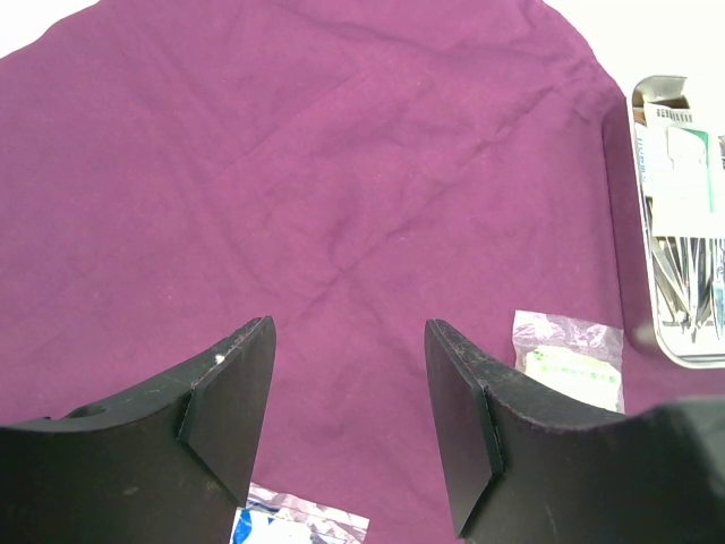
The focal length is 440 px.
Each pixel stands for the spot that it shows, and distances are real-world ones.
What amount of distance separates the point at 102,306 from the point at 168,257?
5.9 cm

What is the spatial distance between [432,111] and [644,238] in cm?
19.4

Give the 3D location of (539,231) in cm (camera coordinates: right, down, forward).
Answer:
(14.5, -3.9, 36.8)

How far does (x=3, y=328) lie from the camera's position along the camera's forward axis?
316mm

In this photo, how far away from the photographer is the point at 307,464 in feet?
1.057

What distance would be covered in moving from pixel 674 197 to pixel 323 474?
357mm

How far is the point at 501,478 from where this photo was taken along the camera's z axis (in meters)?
0.069

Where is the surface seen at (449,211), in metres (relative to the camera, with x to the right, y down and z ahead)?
(0.068, -0.055, 0.361)

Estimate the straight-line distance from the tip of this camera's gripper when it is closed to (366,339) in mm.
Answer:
194

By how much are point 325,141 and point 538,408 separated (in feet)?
1.059

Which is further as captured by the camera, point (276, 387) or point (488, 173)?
point (488, 173)

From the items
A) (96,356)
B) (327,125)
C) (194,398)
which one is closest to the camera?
(194,398)

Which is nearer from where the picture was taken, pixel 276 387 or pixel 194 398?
pixel 194 398

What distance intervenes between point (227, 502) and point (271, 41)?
0.370 m

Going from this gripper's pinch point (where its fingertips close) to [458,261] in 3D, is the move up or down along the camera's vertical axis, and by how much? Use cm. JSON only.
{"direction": "up", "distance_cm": 3.0}

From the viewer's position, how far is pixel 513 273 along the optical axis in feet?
1.182

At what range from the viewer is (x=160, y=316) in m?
0.328

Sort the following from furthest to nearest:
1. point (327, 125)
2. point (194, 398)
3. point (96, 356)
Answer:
point (327, 125) > point (96, 356) > point (194, 398)

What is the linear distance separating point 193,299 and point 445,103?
0.260 m

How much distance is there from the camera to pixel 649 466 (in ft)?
0.124

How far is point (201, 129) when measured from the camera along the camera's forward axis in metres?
0.352

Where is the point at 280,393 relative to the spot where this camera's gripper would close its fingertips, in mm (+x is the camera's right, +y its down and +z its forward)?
(-57, 69, 179)

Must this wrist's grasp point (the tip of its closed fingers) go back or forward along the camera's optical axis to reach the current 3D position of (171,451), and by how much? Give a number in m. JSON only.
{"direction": "back", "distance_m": 0.077}

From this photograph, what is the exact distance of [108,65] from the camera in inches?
13.86

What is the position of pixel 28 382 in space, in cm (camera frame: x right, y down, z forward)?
(-24.0, 7.4, 31.2)

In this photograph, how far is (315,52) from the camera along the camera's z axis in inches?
14.60
